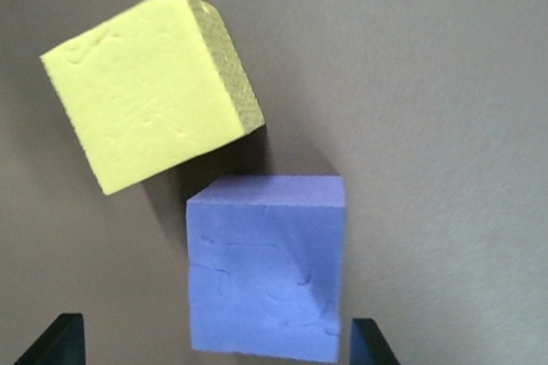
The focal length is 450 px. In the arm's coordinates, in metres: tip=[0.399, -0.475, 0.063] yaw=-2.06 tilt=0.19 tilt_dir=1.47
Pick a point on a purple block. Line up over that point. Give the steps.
Purple block: pixel (264, 234)
Spot straight below the gripper: (224, 326)
Offset right in the image ≈ 0.016 m
Offset up in the image ≈ 0.037 m
Image right, in the arm's axes = (cos(yaw), sin(yaw)) = (cos(-2.06), sin(-2.06)) = (-0.470, -0.883)
Image up, in the arm's axes = (-sin(yaw), cos(yaw)) = (0.883, -0.470)
Move = offset right × image right + offset up × image up = 0.016 × (-0.470, -0.883) + 0.037 × (0.883, -0.470) = (0.025, -0.032) m
Target = tip + move = (0.399, -0.475) + (0.025, -0.032) = (0.424, -0.507) m
Length of the move = √(0.025² + (-0.032)²) = 0.041 m
Lined up already (within 0.02 m)? 0.041 ≥ 0.02, so no
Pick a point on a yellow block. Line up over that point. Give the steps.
Yellow block: pixel (153, 88)
Spot straight below the gripper: (224, 326)
Offset right in the image ≈ -0.021 m
Offset up in the image ≈ 0.091 m
Image right, in the arm's axes = (cos(yaw), sin(yaw)) = (cos(-2.06), sin(-2.06)) = (-0.470, -0.883)
Image up, in the arm's axes = (-sin(yaw), cos(yaw)) = (0.883, -0.470)
Move = offset right × image right + offset up × image up = -0.021 × (-0.470, -0.883) + 0.091 × (0.883, -0.470) = (0.090, -0.024) m
Target = tip + move = (0.399, -0.475) + (0.090, -0.024) = (0.489, -0.499) m
Length of the move = √(0.090² + (-0.024)²) = 0.093 m
Lined up already (within 0.02 m)? 0.093 ≥ 0.02, so no
